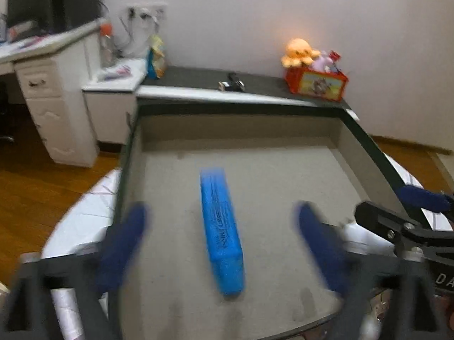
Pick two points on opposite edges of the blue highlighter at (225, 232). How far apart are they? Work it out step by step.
True size ≈ 2.5 cm
Edges: (205, 237), (238, 230)
Size in the image = sqrt((238 - 205)^2 + (237 - 230)^2) = 34 px
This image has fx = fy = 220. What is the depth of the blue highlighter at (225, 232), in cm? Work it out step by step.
Depth = focal length * true size / size in the image = 220 * 2.5 / 34 = 16.2 cm
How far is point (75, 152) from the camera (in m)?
1.01
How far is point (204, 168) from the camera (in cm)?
24.1
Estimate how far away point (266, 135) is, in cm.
27.4
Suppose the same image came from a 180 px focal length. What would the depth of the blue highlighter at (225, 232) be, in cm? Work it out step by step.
Depth = focal length * true size / size in the image = 180 * 2.5 / 34 = 13.2 cm
